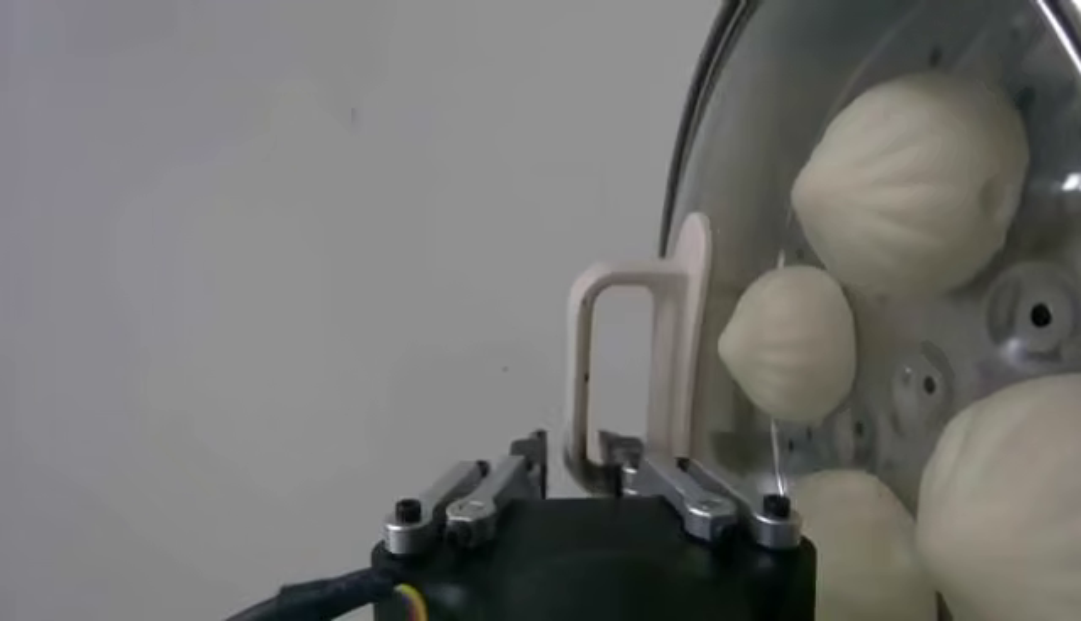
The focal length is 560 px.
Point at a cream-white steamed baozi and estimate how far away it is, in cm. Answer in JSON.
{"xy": [906, 191], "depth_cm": 17.1}
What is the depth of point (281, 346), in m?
0.524
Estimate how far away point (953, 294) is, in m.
0.194
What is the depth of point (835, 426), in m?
0.265
